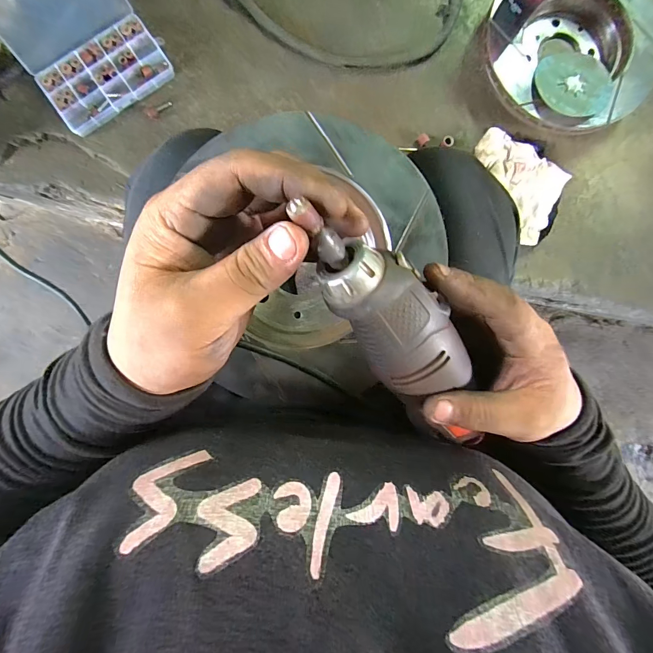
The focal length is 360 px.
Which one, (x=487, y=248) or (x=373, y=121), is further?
(x=373, y=121)

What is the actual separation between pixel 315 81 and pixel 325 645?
62.3 cm

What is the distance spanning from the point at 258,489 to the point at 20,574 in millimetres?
94

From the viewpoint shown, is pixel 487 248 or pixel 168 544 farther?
pixel 487 248

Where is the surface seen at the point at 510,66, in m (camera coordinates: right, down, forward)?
(0.280, -0.398, 0.524)

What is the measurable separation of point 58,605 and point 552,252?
0.65m

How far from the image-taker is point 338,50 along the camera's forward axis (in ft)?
1.70

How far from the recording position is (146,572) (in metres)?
0.13

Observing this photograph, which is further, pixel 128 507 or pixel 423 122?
pixel 423 122

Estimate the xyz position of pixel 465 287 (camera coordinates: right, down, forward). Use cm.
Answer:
(6.1, -1.8, 16.0)

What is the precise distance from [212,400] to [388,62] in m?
0.55

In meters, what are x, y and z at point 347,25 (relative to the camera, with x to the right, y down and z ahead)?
(0.031, -0.463, 0.515)

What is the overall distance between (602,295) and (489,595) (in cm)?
58.9

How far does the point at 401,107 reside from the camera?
531mm

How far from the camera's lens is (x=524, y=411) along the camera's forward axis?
19.3 centimetres

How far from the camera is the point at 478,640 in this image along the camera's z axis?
0.14 metres

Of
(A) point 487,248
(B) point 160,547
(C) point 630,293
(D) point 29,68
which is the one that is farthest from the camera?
(C) point 630,293

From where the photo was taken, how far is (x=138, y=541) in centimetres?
14.1

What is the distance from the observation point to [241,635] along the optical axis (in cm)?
12.7

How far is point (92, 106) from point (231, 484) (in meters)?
0.58

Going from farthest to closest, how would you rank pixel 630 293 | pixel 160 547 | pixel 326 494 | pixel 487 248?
pixel 630 293, pixel 487 248, pixel 326 494, pixel 160 547

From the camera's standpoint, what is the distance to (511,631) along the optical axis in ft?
0.46

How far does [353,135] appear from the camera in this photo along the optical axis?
1.030 ft
